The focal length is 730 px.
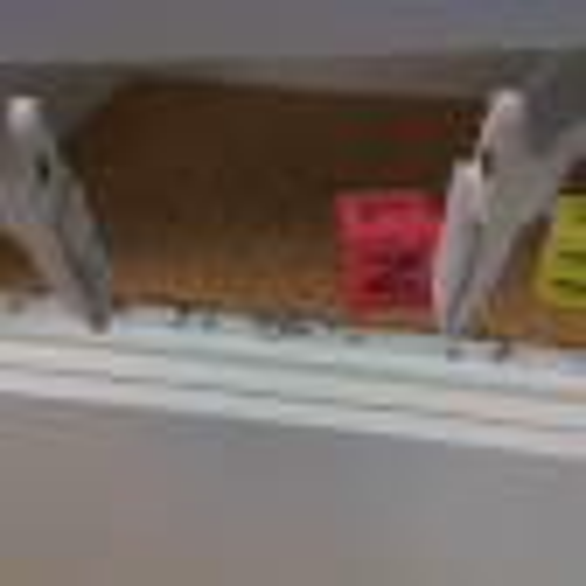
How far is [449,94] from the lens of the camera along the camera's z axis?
1.739 feet

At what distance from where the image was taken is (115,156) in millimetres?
413

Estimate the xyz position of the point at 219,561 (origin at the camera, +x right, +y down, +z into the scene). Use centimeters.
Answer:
(-3.3, 11.0, 30.2)

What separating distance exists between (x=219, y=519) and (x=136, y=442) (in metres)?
0.047

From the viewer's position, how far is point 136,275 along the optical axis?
0.301m

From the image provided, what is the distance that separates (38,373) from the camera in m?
0.268

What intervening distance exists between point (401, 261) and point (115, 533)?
0.160m

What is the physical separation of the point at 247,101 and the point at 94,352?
28.6cm

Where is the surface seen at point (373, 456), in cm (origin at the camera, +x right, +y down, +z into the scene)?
(2.5, 5.7, 25.6)

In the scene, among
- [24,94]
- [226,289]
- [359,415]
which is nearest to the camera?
[359,415]

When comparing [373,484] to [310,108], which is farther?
[310,108]

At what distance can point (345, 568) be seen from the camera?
29.2 centimetres

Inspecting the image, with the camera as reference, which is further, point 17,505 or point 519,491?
point 17,505

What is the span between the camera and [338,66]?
0.531m

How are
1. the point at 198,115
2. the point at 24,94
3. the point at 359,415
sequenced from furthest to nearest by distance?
the point at 198,115 → the point at 24,94 → the point at 359,415

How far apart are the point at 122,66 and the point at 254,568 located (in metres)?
0.376

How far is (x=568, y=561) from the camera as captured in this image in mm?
270

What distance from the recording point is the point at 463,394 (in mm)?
262

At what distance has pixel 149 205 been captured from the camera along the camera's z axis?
0.359 metres

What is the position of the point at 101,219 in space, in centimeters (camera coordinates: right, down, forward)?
(-9.3, -3.5, 34.3)

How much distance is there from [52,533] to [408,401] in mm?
162

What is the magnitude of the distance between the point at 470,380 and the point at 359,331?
0.148 ft

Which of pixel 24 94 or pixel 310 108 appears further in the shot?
pixel 310 108
